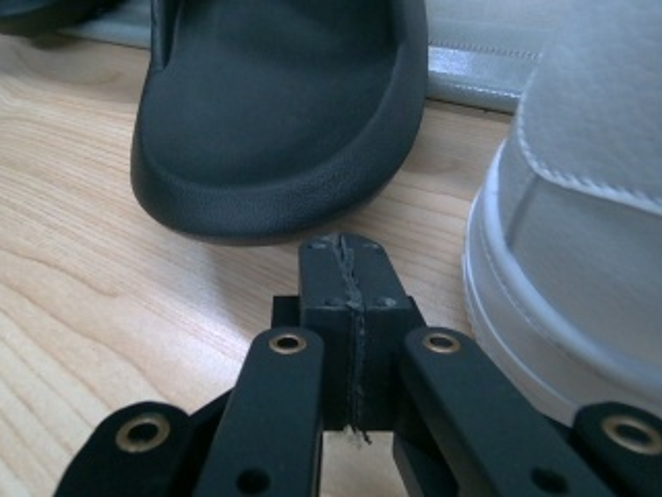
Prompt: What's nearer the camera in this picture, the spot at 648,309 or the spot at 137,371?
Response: spot at 648,309

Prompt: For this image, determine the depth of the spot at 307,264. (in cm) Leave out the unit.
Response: 9.3

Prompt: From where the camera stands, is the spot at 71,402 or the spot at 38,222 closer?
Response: spot at 71,402

